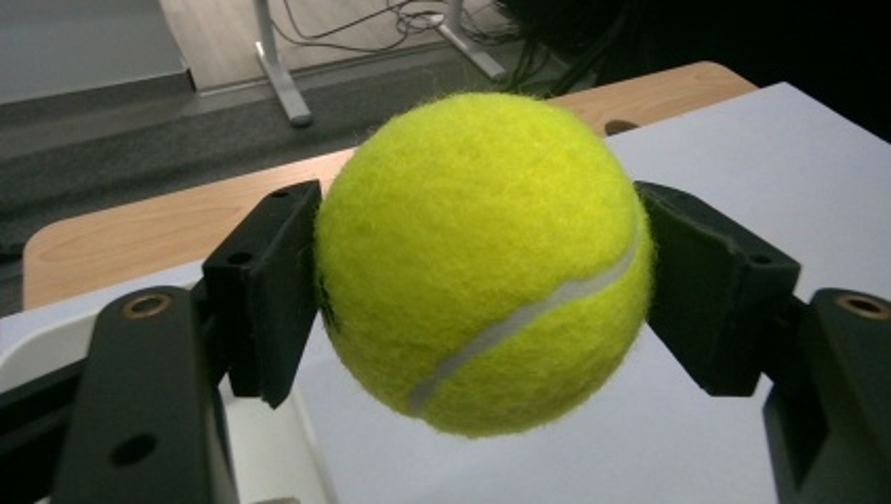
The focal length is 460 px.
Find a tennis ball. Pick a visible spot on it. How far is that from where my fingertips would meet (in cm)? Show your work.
Where the fingertips would meet: at (465, 232), depth ≈ 10.8 cm
Tennis ball: at (484, 244), depth ≈ 5.8 cm
Forward = object depth − fingertip depth = 5.8 − 10.8 = -5.0 cm
Right of the fingertips ≈ 0.0 cm
Down from the fingertips ≈ 0.4 cm
Total distance = √(forward² + right² + down²) = √((-5.0)² + 0.0² + 0.4²) = 5.0 cm
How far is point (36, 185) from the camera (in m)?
1.242
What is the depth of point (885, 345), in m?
0.062
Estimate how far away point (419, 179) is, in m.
0.061
